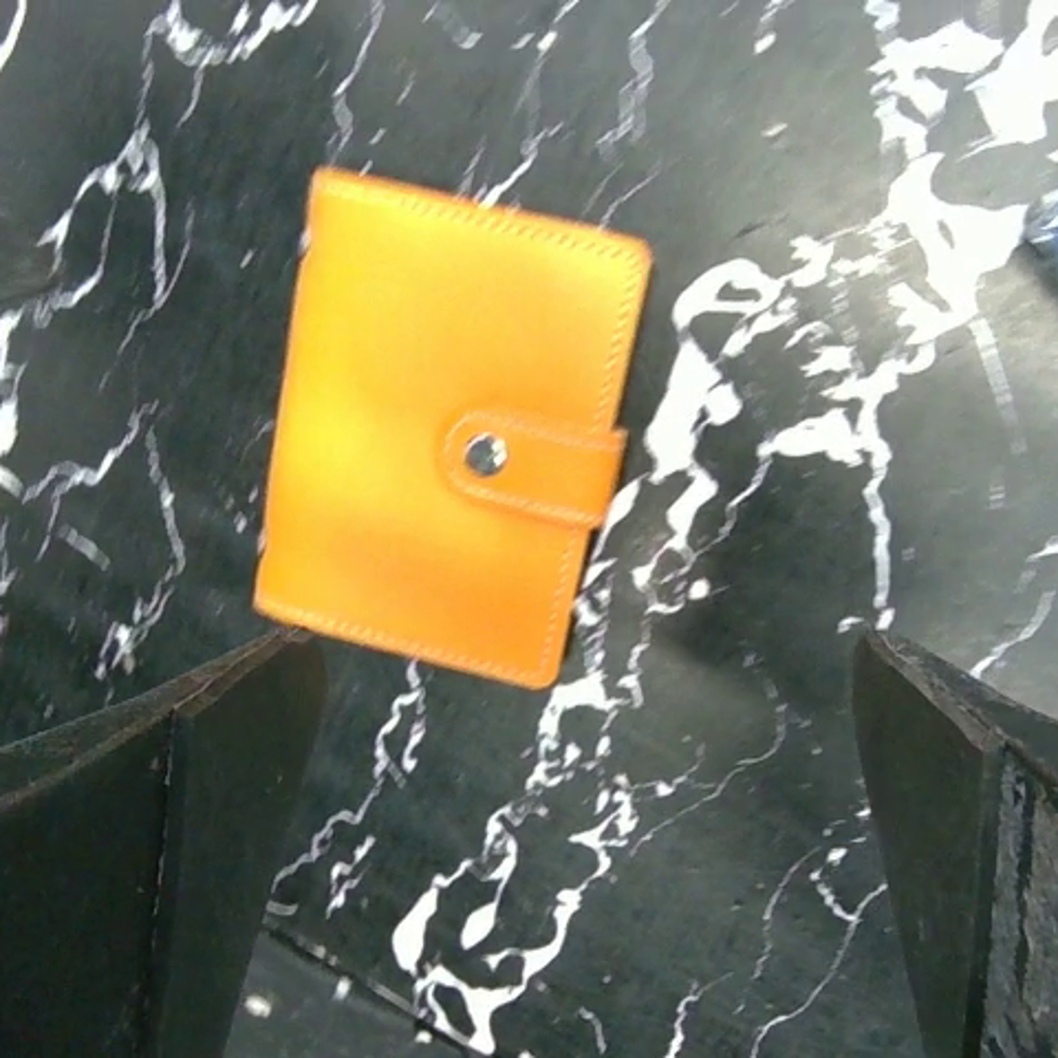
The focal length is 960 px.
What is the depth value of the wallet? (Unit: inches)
About 8 inches.

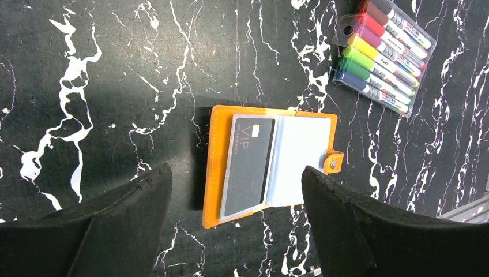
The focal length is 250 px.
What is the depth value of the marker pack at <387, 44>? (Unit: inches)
About 11 inches.

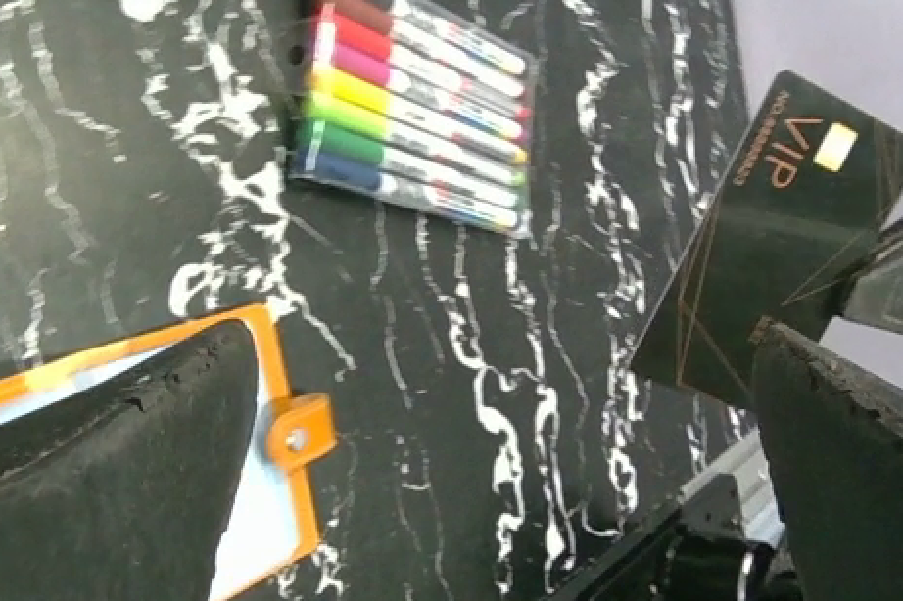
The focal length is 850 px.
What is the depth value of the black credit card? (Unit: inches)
About 8 inches.

